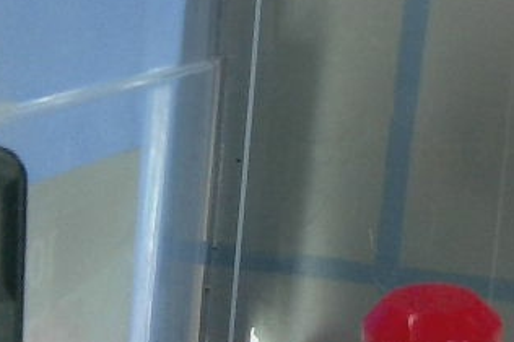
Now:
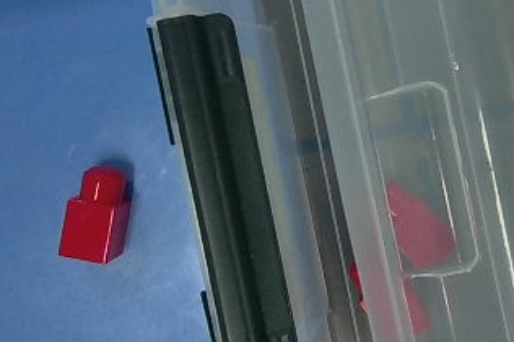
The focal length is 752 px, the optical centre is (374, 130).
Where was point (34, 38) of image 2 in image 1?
out of view
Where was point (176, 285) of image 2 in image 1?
out of view
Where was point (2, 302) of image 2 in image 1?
out of view
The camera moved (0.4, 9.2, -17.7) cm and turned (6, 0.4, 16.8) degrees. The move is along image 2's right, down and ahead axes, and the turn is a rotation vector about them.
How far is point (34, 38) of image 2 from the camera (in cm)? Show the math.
Match in image 1: out of view, so can't triangulate
Estimated depth: about 49.4 cm
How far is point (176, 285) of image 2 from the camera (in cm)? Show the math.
Match in image 1: out of view, so can't triangulate
Estimated depth: about 50.2 cm
